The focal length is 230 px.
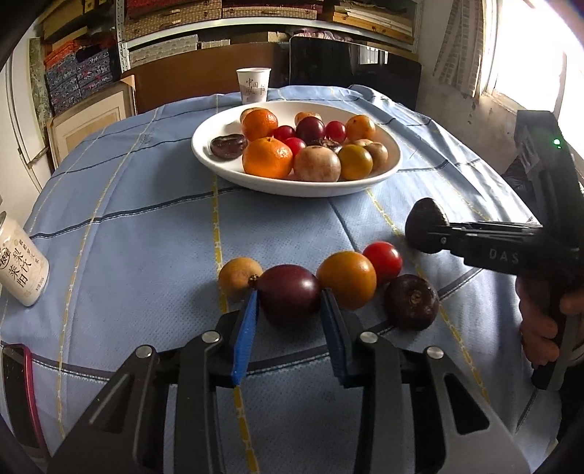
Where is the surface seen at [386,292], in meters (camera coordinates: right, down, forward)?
(0.067, 0.036, 0.141)

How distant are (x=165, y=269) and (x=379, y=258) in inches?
6.26

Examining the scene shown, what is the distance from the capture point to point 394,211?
0.213 meters

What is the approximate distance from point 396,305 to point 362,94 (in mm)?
647

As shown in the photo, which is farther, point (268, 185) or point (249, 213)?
point (249, 213)

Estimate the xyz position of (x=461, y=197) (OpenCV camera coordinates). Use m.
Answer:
(0.244, -0.061, 0.245)

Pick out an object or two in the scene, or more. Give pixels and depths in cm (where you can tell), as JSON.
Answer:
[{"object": "red tomato", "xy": [382, 258], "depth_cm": 14.4}, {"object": "dark purple fruit", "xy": [290, 294], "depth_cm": 11.3}, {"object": "dark wrinkled fruit", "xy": [411, 302], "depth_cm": 12.9}, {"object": "white fruit plate", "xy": [296, 182], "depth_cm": 17.0}, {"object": "tan fruit", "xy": [239, 274], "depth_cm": 13.4}, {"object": "can", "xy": [22, 272]}]

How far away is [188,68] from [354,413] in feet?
4.550

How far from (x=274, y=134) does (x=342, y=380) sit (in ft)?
0.874

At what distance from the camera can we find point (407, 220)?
0.175 meters

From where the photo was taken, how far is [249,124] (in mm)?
247

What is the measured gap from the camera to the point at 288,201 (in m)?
0.211

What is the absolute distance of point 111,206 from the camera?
201 millimetres

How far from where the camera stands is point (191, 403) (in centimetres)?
4.4

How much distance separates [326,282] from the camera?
13.1 centimetres

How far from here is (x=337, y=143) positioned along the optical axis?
0.237 metres

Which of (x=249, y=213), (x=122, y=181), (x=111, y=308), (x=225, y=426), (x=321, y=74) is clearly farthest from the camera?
(x=321, y=74)

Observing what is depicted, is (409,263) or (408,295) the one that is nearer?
(408,295)
